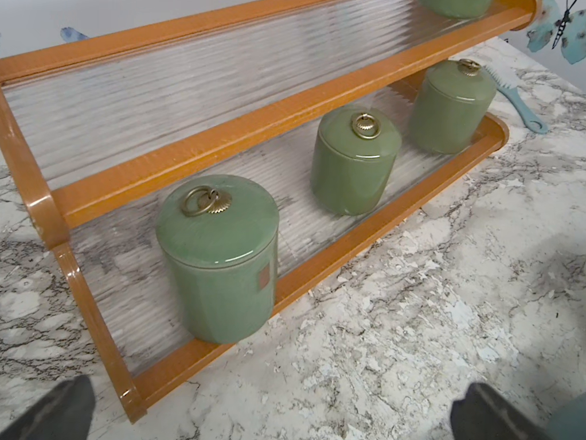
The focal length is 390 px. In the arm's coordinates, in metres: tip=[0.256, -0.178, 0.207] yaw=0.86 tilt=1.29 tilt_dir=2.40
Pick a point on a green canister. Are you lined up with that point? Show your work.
Green canister: pixel (358, 145)
Spot straight below the gripper: below the image
Gap right in the image: about 0.084 m
Gap up in the image: about 0.219 m
Image right, in the arm's axes = (cos(yaw), sin(yaw)) = (cos(0.86), sin(0.86)) = (0.652, 0.758)
Image up, in the arm's axes = (-sin(yaw), cos(yaw)) = (-0.758, 0.652)
Move = gap right * image right + gap up * image up = 0.084 * (0.652, 0.758) + 0.219 * (-0.758, 0.652) = (-0.111, 0.206) m
Target = tip + move = (0.256, -0.178) + (-0.111, 0.206) = (0.145, 0.028) m
Distance to move = sqrt((-0.111)^2 + 0.206^2) = 0.234 m
Lined up (within 0.02 m)? 0.234 >= 0.02, so no
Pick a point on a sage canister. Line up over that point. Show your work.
Sage canister: pixel (220, 215)
Spot straight below the gripper: below the image
Gap right in the image: about -0.022 m
Gap up in the image: about 0.124 m
Image right, in the arm's axes = (cos(yaw), sin(yaw)) = (cos(0.86), sin(0.86)) = (0.652, 0.758)
Image up, in the arm's axes = (-sin(yaw), cos(yaw)) = (-0.758, 0.652)
Move = gap right * image right + gap up * image up = -0.022 * (0.652, 0.758) + 0.124 * (-0.758, 0.652) = (-0.108, 0.064) m
Target = tip + move = (0.256, -0.178) + (-0.108, 0.064) = (0.148, -0.114) m
Distance to move = sqrt((-0.108)^2 + 0.064^2) = 0.126 m
Lined up to begin with (within 0.02 m)? 0.126 >= 0.02, so no
